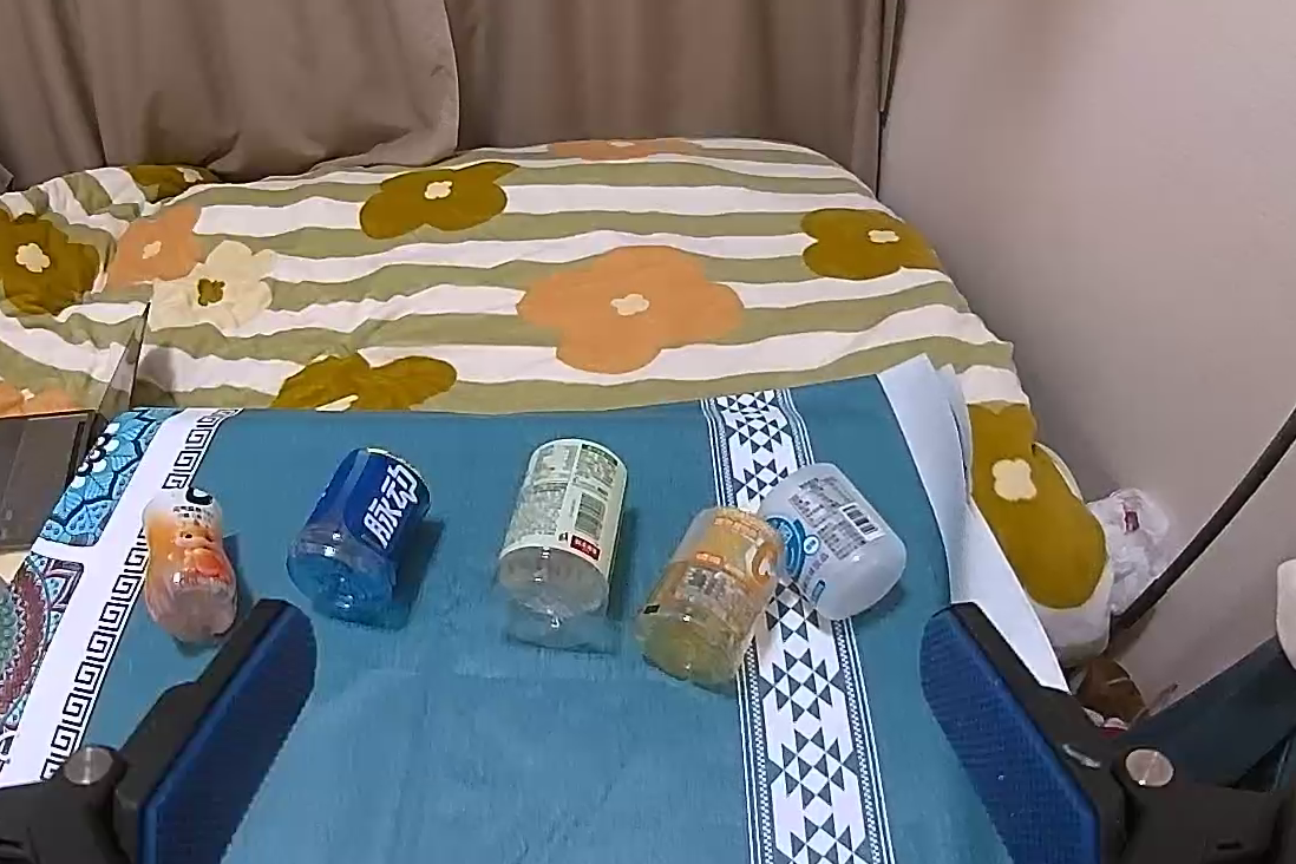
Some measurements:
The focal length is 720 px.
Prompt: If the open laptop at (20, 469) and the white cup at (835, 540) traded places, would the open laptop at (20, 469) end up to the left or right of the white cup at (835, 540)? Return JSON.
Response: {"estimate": "right"}

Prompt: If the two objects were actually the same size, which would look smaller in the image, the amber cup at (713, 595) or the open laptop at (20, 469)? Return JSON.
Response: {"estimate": "the open laptop"}

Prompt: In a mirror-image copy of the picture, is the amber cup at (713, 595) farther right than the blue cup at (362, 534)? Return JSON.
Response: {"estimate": "no"}

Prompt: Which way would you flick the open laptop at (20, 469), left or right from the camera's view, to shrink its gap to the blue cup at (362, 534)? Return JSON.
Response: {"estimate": "right"}

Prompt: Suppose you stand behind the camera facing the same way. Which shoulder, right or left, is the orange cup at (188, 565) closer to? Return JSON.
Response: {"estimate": "left"}

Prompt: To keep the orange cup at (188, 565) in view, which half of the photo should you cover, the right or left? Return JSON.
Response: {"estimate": "right"}

